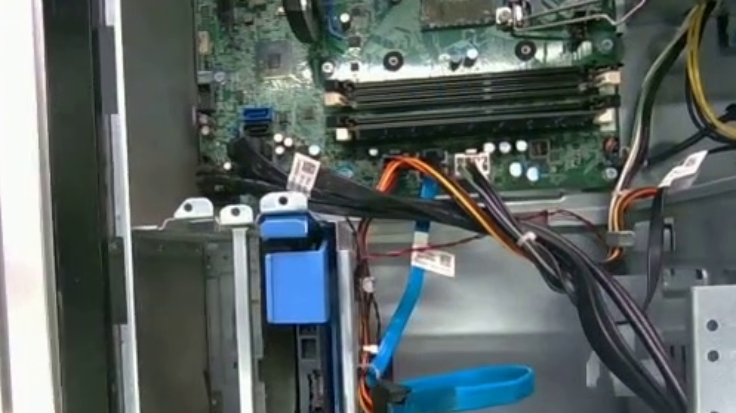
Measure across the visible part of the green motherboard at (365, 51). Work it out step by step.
True size: about 24.6 cm
Opposite edges: (197, 51), (621, 51)
Size in pixels = 621 - 197 = 424 px
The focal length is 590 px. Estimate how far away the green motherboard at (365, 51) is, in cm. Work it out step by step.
Depth = focal length * true size / size in pixels = 590 * 24.6 / 424 = 34.2 cm
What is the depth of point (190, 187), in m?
0.34
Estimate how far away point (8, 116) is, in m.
0.41
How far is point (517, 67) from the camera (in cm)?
33.7
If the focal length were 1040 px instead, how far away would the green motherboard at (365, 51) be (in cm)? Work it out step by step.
Depth = focal length * true size / size in pixels = 1040 * 24.6 / 424 = 60.3 cm
